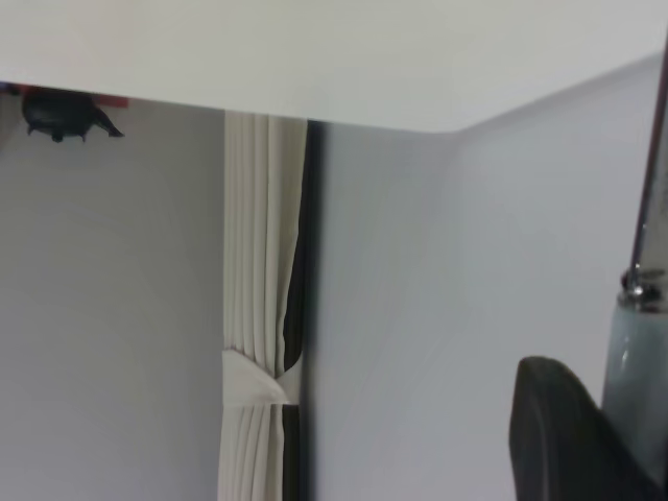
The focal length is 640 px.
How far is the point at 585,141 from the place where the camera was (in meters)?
0.523

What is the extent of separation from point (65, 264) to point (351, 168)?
0.751 m

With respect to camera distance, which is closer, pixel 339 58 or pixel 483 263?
pixel 339 58

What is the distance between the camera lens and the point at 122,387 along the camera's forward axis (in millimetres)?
1418

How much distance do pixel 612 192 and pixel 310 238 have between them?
30.43 inches

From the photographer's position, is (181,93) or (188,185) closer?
(181,93)

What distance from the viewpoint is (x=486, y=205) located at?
0.653m

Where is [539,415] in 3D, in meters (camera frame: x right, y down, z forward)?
(0.032, 0.026, 0.105)

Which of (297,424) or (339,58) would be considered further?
(297,424)

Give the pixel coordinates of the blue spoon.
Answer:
[639,355]

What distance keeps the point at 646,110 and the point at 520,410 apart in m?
0.412

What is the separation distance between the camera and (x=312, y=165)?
120.9cm

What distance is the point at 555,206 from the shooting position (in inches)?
21.83

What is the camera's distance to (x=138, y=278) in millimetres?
1452

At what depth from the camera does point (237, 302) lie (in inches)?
49.31

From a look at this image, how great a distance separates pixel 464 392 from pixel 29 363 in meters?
1.055

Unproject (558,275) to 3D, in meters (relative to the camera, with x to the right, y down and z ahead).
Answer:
(0.186, 0.014, 0.548)

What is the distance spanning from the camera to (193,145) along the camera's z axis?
151.5 cm
